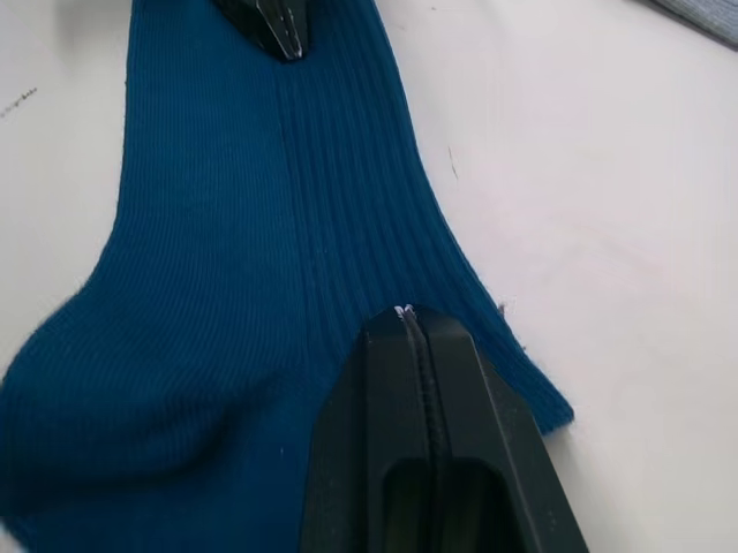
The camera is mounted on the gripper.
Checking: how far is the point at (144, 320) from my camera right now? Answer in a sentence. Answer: Judging by eye, the point at (144, 320) is 89 millimetres from the camera.
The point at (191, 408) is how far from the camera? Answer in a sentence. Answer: The point at (191, 408) lies at roughly 80 millimetres from the camera.
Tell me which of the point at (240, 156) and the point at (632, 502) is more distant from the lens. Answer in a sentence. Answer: Of the point at (240, 156) and the point at (632, 502), the one farther from the camera is the point at (240, 156).
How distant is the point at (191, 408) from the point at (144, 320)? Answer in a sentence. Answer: As the crow flies, the point at (144, 320) to the point at (191, 408) is 22 millimetres.
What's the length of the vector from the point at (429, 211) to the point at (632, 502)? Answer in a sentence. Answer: The vector from the point at (429, 211) to the point at (632, 502) has a length of 80 millimetres.
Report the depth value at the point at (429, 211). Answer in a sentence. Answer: The estimated depth of the point at (429, 211) from the camera is 113 millimetres.
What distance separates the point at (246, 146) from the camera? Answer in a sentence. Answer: The point at (246, 146) has a depth from the camera of 122 millimetres.
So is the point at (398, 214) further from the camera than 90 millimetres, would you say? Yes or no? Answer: yes
